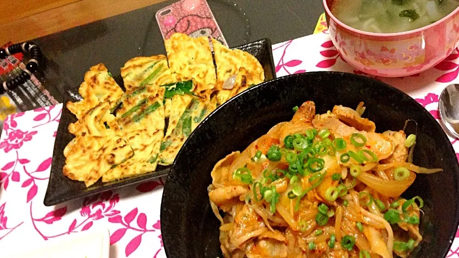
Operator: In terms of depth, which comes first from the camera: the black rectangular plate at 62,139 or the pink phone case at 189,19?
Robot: The black rectangular plate
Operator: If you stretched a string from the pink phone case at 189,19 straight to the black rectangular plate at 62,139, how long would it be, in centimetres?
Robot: 17.7 cm
